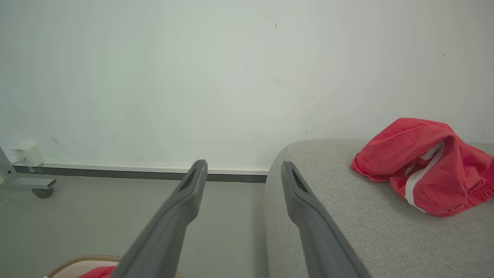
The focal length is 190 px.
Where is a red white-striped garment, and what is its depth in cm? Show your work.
Location: (420, 162)
Opposite edges: (408, 202), (452, 130)
Apparent size = sqrt((452 - 408)^2 + (202 - 130)^2) = 84 px
Physical size: about 9.7 cm
Depth = focal length * physical size / apparent size = 190 * 9.7 / 84 = 21.9 cm
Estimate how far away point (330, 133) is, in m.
0.72
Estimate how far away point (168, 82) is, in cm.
64.0
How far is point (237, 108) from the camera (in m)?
0.68
